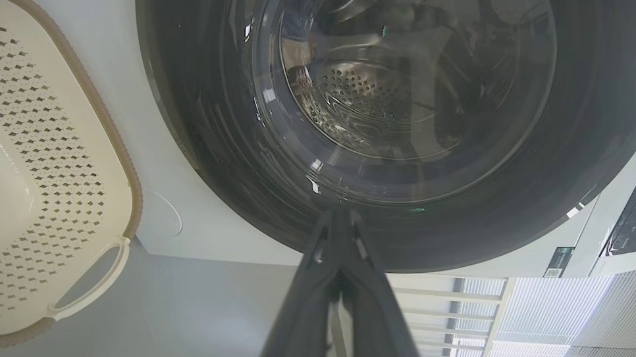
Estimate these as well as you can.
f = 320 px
### If you stretched a string from the surface at (398, 36) straight to the surface at (197, 8), how long would it be? No need to be exact.
The real-world distance between the surface at (398, 36) and the surface at (197, 8) is approximately 7 inches.

### How far is the surface at (195, 115) from where the picture was taken? No need to be exact.
From the viewpoint of this photo, the surface at (195, 115) is 13 inches away.

### Distance, the surface at (27, 198) to the surface at (195, 115)? No need to be exact.
Going straight from the surface at (27, 198) to the surface at (195, 115) covers 11 inches.

### How do the surface at (105, 183) and the surface at (197, 8) compare, which is closer to the camera?
Comparing how far the surface at (105, 183) and the surface at (197, 8) are from the camera, the nearer is the surface at (197, 8).

